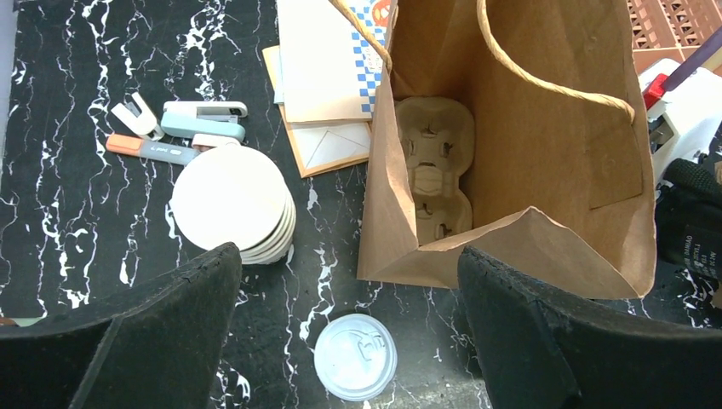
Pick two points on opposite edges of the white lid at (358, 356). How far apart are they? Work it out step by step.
Real span ≈ 9.1 cm
Edges: (316, 371), (393, 345)
Span in the image = sqrt((393 - 316)^2 + (371 - 345)^2) = 81 px
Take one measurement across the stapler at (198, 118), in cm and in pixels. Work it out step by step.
Real span ≈ 9.2 cm
Edges: (163, 117), (237, 121)
Span in the image = sqrt((237 - 163)^2 + (121 - 117)^2) = 74 px
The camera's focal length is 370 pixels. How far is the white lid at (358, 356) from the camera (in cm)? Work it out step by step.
Distance from the camera = focal length * real span / span in the image = 370 * 9.1 / 81 = 41.6 cm
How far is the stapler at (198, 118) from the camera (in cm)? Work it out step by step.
Distance from the camera = focal length * real span / span in the image = 370 * 9.2 / 74 = 46.0 cm
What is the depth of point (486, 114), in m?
0.387
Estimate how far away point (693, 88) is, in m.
0.215
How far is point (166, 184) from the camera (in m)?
0.470
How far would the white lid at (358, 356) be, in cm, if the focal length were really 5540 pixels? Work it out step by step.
Distance from the camera = focal length * real span / span in the image = 5540 * 9.1 / 81 = 622.4 cm
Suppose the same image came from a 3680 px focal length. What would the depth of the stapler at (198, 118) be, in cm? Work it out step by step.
Distance from the camera = focal length * real span / span in the image = 3680 * 9.2 / 74 = 457.5 cm
